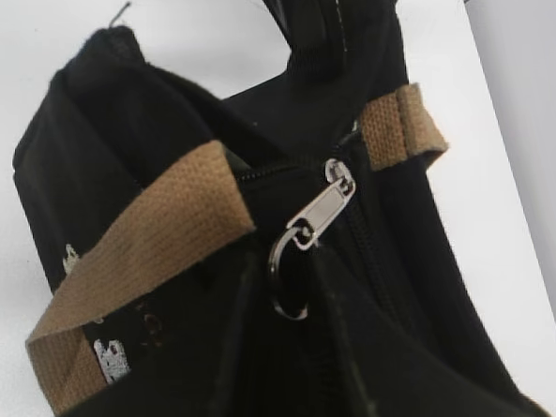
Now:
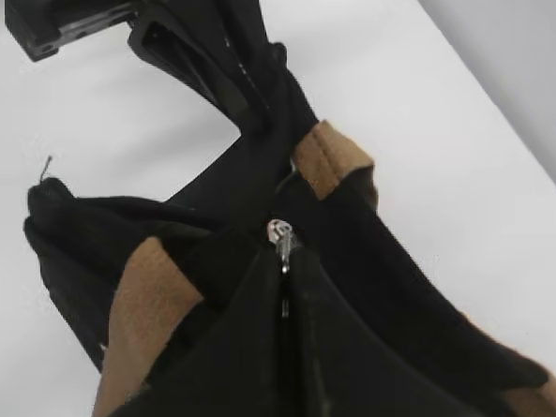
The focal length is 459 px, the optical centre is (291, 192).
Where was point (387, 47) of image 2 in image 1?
[425, 45]
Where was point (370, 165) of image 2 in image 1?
[444, 150]
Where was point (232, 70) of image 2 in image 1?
out of view
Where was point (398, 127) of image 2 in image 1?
hidden
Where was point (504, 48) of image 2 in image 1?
[531, 88]
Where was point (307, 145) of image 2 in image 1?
[382, 106]
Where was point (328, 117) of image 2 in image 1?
hidden
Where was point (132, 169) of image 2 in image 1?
hidden
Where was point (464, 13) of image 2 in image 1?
[505, 40]
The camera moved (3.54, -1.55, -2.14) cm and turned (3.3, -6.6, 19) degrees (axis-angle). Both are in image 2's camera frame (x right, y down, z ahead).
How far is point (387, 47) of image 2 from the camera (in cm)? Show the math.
Same point in image 1: (425, 45)
Lens distortion: small
With the camera's turn undone = (425, 45) rotated by (-3.3, 6.6, -19) degrees = (428, 24)
Parallax in x = 428 - 387 = 41 px
Pixels from centre = 428 - 291 = 137 px
Depth = (focal length * move right - pixels from centre * move ahead) / parallax = (459 * 3.54 - 137 * (-2.14)) / 41 = (1624.86 - (-293.18)) / 41 = 1918.04 / 41 = 46.8 cm
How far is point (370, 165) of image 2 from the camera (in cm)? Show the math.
Same point in image 1: (444, 150)
Lens distortion: small
With the camera's turn undone = (444, 150) rotated by (-3.3, 6.6, -19) degrees = (484, 117)
Parallax in x = 484 - 370 = 114 px
Pixels from centre = 484 - 291 = 193 px
Depth = (focal length * move right - pixels from centre * move ahead) / parallax = (459 * 3.54 - 193 * (-2.14)) / 114 = (1624.86 - (-413.02)) / 114 = 2037.88 / 114 = 17.9 cm
